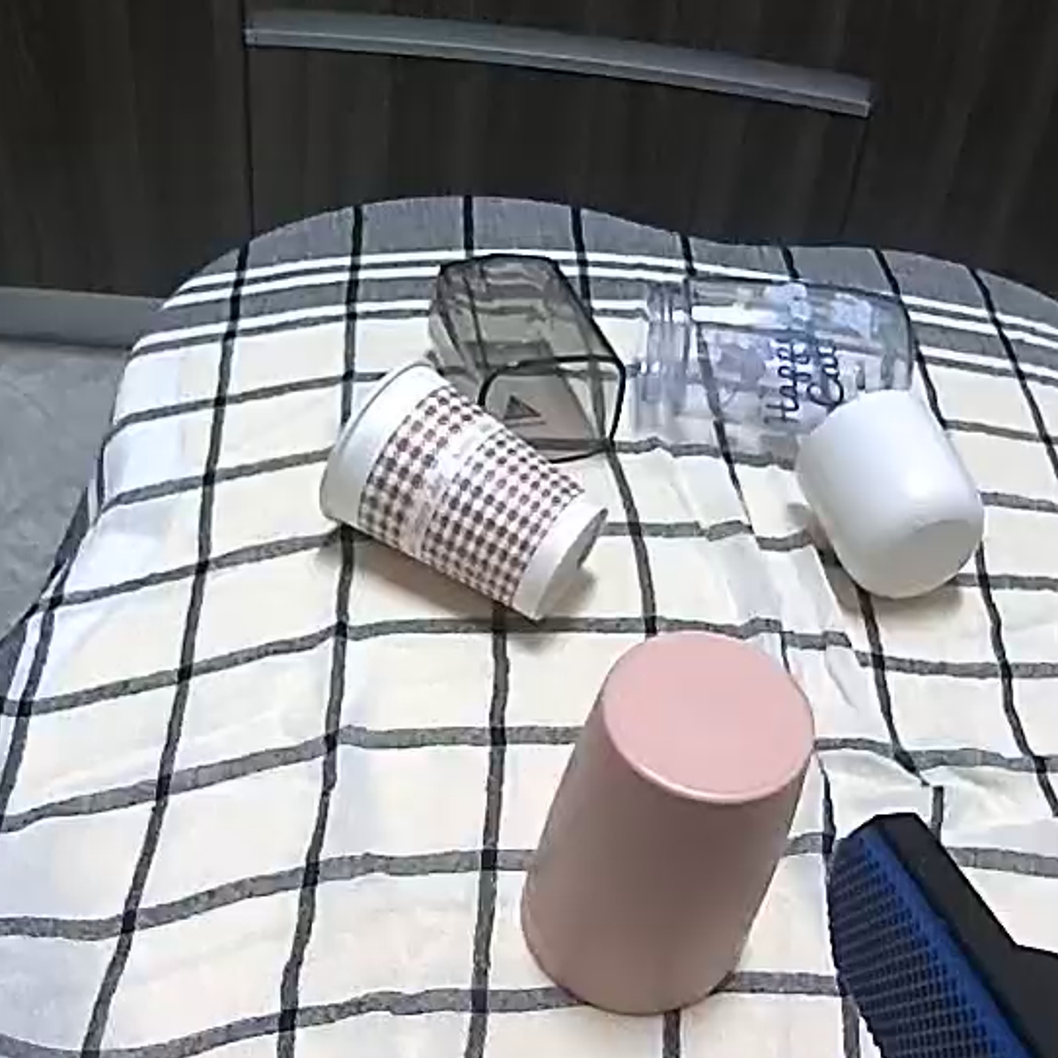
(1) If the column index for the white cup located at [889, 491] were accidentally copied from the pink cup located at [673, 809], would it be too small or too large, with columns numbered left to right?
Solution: too small
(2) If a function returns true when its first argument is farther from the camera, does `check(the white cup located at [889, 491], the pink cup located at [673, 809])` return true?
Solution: yes
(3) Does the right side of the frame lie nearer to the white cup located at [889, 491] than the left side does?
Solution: yes
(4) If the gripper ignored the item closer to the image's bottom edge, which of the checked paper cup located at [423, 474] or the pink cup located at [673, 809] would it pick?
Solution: the checked paper cup
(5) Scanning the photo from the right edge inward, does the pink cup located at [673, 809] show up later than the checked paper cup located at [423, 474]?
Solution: no
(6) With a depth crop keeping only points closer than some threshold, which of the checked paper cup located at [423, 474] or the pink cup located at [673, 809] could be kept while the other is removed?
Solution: the pink cup
